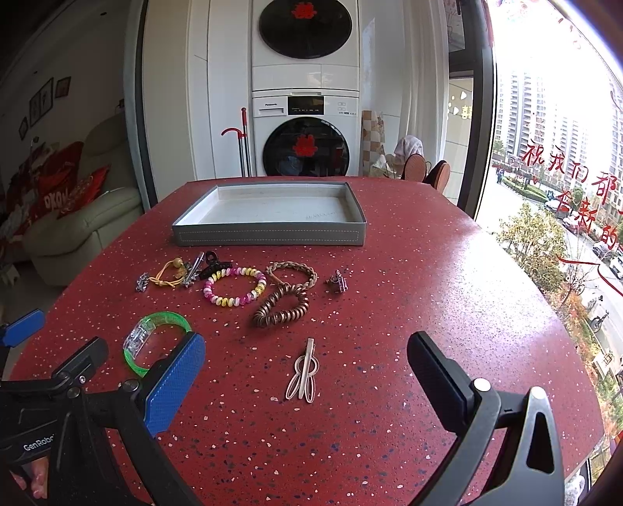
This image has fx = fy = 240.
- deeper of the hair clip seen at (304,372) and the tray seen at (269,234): The tray
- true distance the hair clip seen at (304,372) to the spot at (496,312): 23.7 cm
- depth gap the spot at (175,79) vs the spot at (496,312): 51.9 cm
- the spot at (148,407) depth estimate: 5.5 cm
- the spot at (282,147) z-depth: 124.0 cm
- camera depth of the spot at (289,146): 123.6 cm
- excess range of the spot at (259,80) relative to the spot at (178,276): 72.6 cm
